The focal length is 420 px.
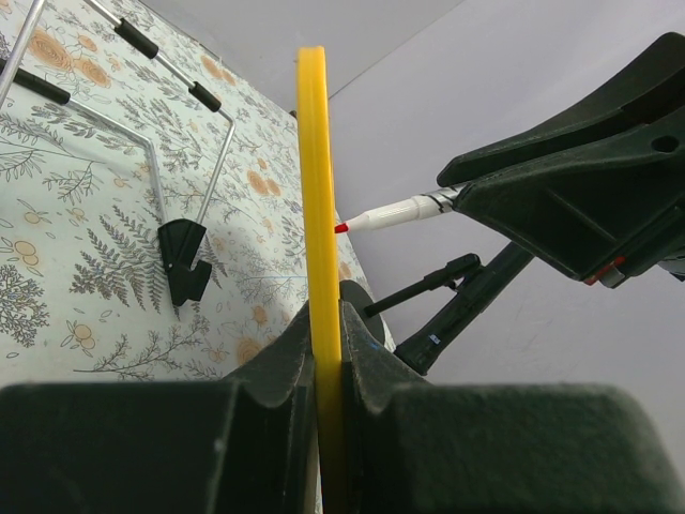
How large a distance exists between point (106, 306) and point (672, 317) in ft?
2.227

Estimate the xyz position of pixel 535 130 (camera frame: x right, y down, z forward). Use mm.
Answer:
(85, -55, 177)

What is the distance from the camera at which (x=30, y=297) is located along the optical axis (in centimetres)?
23.7

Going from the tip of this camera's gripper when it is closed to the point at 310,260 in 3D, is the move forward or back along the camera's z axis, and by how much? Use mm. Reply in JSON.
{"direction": "back", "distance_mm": 60}

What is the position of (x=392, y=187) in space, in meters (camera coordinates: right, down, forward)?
(0.109, -0.136, 0.787)

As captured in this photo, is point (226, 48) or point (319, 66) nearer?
point (319, 66)

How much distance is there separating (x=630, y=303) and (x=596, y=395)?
2.258 feet

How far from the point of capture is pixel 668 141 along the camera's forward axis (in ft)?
0.525

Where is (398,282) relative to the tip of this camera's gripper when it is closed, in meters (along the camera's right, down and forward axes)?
(0.118, 0.021, 0.611)

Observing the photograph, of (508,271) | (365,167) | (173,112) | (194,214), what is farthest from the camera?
(365,167)

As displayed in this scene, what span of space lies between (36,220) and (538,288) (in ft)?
2.108

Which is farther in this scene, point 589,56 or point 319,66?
point 589,56

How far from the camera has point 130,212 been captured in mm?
335

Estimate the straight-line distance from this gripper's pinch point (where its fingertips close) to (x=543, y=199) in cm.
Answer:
9.8

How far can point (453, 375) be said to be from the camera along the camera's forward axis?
2.285 feet

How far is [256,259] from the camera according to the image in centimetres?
46.0

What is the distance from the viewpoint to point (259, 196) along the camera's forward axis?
1.776 ft

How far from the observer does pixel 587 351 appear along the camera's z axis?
0.610m

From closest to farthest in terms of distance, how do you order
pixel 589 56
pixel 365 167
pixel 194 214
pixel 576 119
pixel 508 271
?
pixel 576 119 < pixel 194 214 < pixel 508 271 < pixel 589 56 < pixel 365 167

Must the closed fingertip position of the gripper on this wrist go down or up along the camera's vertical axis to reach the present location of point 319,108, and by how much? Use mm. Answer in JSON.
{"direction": "up", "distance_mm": 49}

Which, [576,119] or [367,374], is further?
[576,119]

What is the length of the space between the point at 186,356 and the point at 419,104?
0.647m

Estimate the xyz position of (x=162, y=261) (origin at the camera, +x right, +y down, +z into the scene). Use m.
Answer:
(-0.139, 0.001, 0.339)

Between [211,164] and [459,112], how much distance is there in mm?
471

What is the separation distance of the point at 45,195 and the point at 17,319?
0.306 ft

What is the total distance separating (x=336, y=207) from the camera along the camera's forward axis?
838 mm

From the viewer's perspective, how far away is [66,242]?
0.899ft
